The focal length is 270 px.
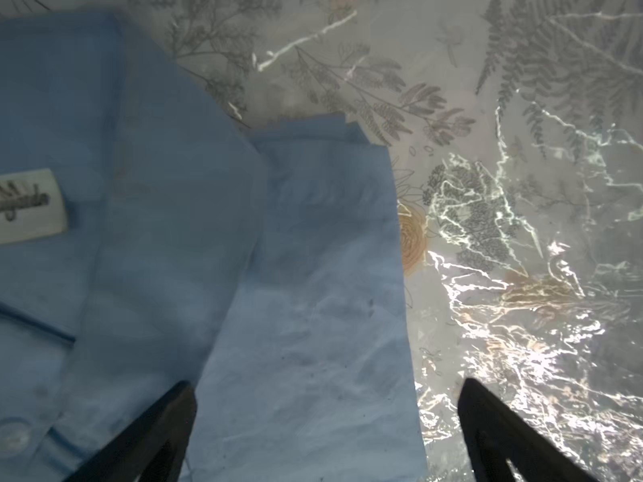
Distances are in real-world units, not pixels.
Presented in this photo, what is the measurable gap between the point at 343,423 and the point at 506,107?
0.207 meters

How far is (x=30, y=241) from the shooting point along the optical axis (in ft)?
0.335

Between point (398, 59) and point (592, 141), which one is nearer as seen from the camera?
point (398, 59)

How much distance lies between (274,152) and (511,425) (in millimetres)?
124

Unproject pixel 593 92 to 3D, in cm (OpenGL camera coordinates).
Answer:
(18.0, 9.2, -17.7)

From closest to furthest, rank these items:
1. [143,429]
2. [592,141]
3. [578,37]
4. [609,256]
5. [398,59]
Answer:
1. [143,429]
2. [398,59]
3. [578,37]
4. [592,141]
5. [609,256]

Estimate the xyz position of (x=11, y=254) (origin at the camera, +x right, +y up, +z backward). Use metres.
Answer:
(-0.116, -0.005, -0.101)

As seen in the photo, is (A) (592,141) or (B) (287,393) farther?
(A) (592,141)

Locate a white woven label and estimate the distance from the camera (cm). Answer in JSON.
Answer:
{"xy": [12, 206], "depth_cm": 9.9}

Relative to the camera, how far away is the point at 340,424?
0.171 metres

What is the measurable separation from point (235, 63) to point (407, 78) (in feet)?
0.280

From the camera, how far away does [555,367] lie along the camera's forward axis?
23.4cm

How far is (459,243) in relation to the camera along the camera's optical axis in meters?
0.174

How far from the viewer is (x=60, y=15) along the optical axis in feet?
0.318

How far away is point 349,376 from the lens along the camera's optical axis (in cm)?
16.7

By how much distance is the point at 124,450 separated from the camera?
0.213ft

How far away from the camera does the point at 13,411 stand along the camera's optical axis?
0.104m

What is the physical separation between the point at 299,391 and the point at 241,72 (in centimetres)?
15.5
